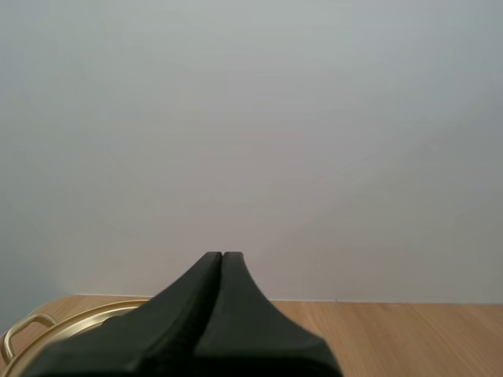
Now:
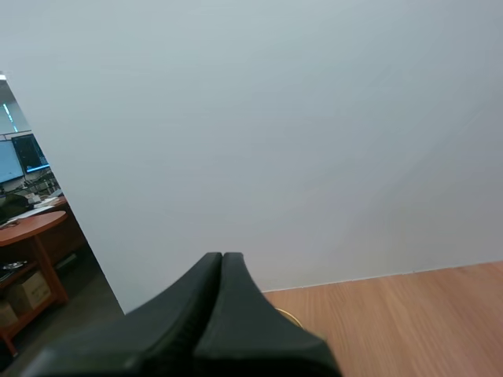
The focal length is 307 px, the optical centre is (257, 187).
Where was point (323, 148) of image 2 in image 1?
[272, 147]
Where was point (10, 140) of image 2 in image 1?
out of view
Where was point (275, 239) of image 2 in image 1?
[199, 238]
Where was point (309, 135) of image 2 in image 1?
[260, 130]
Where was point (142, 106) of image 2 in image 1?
[87, 51]
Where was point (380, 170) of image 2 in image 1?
[323, 185]
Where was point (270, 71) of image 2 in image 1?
[236, 53]
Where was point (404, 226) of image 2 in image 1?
[335, 249]
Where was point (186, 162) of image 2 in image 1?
[121, 128]
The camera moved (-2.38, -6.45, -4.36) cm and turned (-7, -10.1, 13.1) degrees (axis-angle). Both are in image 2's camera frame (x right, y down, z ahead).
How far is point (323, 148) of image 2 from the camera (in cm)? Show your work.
Match in image 1: (272, 147)
Lens distortion: small
Without the rotation = (272, 147) rotated by (7, 10.1, -13.1) degrees = (313, 98)
Disparity in y = 98 - 148 = -50 px
Pixels from centre = 98 - 187 = -89 px
Depth = (focal length * move down - pixels from centre * move ahead) / disparity = (307 * (-6.45) - (-89) * (-4.36)) / (-50) = (-1980.15 - 388.04) / (-50) = -2368.19 / (-50) = 47.4 cm
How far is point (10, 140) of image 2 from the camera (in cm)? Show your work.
Match in image 1: out of view, so can't triangulate
Depth: about 303.7 cm
